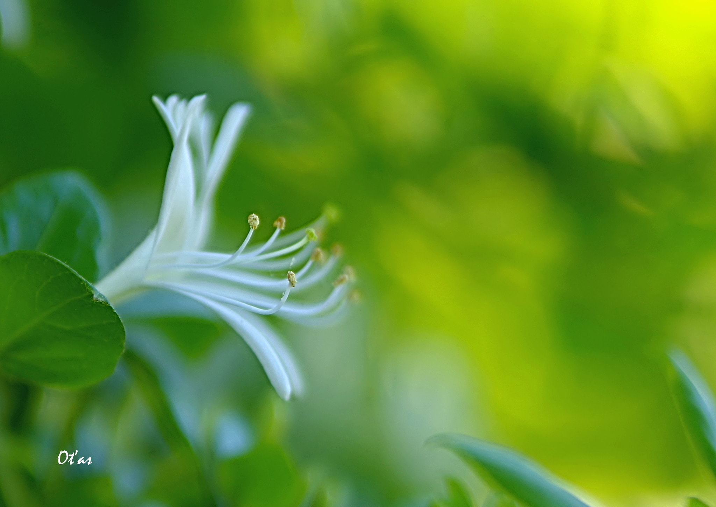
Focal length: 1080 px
- What's the camera depth reading for the flower petal near (x=178, y=192)?
- 112 mm
- what is distance between the flower petal near (x=178, y=192) and the stamen near (x=224, y=298)
- 12 mm
